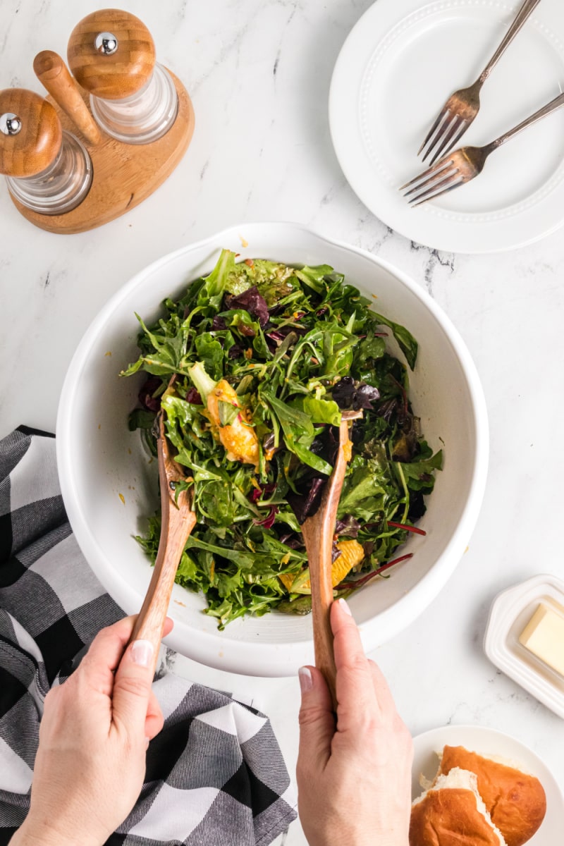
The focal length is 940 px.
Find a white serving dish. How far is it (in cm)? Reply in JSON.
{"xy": [131, 474], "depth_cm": 68.6}
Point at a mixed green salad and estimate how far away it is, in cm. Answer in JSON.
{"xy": [282, 430], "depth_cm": 61.3}
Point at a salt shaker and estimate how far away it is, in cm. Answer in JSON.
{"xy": [122, 76], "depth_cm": 66.5}
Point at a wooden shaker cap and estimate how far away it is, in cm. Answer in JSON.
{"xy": [115, 63], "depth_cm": 66.5}
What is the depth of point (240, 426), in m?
0.602
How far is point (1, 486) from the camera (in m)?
0.744
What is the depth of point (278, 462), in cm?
62.6
